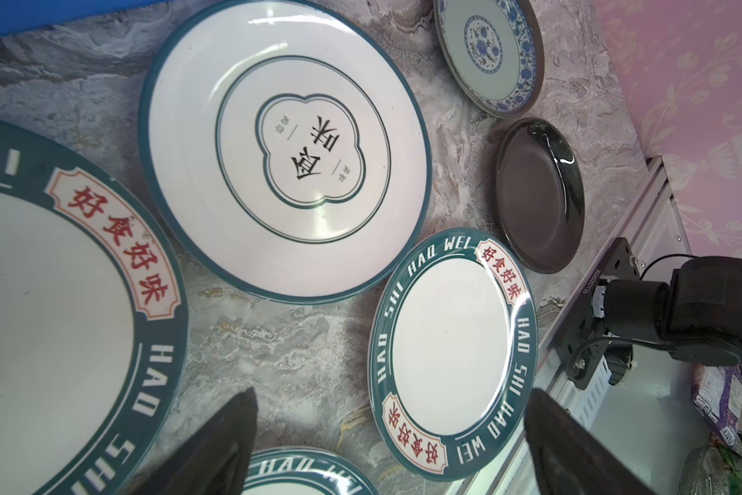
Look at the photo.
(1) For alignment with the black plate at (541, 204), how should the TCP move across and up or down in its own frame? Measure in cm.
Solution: right 16.6, then down 4.3
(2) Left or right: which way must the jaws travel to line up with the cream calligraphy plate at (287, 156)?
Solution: left
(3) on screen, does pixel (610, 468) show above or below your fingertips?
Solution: below
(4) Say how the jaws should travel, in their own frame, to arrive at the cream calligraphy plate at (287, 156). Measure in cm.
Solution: left 6.4, then up 3.6, then forward 13.8
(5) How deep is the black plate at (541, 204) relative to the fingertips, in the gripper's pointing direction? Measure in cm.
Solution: 24.9
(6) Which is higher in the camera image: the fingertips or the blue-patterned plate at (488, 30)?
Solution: the blue-patterned plate at (488, 30)
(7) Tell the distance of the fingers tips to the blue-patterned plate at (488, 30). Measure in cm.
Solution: 34.5
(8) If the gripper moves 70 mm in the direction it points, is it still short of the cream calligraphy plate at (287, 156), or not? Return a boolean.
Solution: true
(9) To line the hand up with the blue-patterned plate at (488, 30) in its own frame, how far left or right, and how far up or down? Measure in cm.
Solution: right 10.5, then up 11.3
